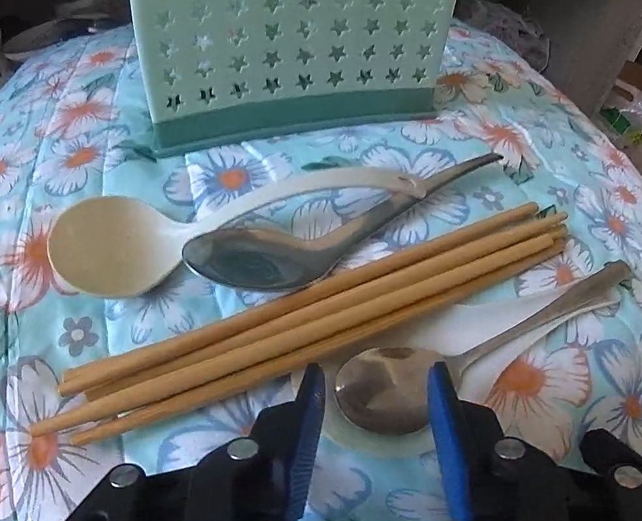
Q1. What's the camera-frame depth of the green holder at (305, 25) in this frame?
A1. ~188mm

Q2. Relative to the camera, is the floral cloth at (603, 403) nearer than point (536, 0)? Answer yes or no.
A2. Yes

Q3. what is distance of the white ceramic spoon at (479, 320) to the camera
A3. ~156mm

